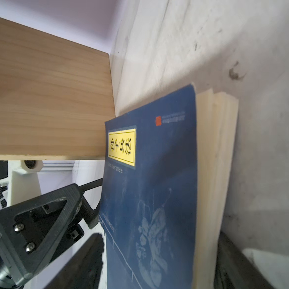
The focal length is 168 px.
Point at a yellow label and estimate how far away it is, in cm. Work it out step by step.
Position in the image: (121, 146)
Endpoints: (121, 161), (122, 130)
Size in the image = sqrt((122 - 121)**2 + (161 - 130)**2) = 31 px
Real size ~ 3.0 cm
Depth = focal length * real size / size in the image = 168 * 3.0 / 31 = 16.3 cm
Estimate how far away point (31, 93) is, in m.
0.22
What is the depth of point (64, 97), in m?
0.24
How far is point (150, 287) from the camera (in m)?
0.11
